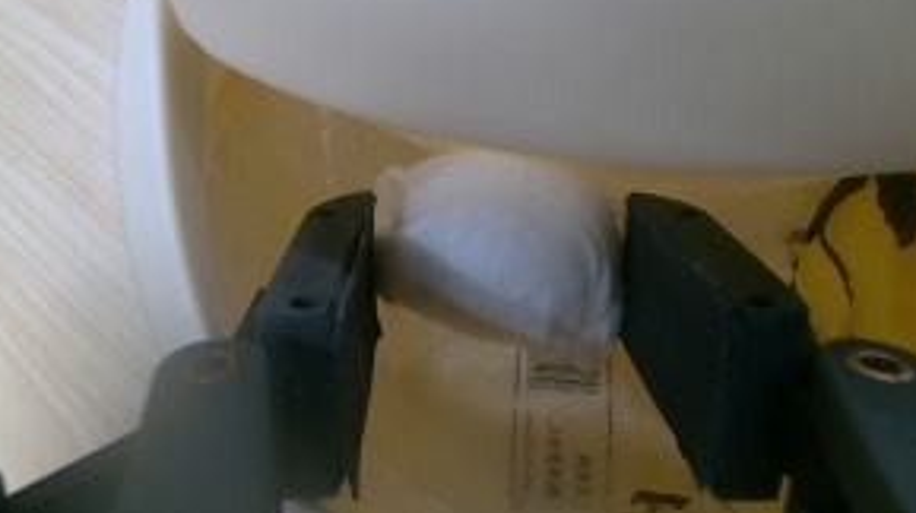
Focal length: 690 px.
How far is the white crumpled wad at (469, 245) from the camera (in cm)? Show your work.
Physical size: about 3.4 cm
Endpoints: (377, 230), (618, 270)
Size in pixels = sqrt((618 - 377)^2 + (270 - 230)^2) = 244 px
Depth = focal length * physical size / size in pixels = 690 * 3.4 / 244 = 9.6 cm
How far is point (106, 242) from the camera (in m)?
0.268
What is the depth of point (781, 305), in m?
0.071
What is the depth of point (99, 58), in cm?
32.2
